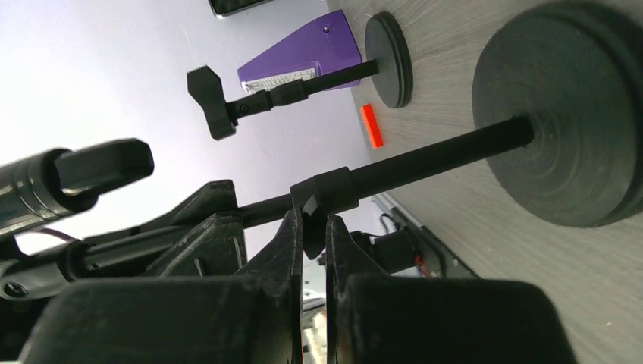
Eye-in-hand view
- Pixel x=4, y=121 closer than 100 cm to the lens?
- Yep.
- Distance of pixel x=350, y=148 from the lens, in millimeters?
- Roughly 788 mm from the viewpoint.
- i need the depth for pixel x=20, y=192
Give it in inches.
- Close to 5.4 in.
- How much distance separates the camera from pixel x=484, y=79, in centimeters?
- 19.2 cm, roughly.
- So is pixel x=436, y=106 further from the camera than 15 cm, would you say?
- Yep.
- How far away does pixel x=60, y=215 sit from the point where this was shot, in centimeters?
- It's about 14.3 cm away.
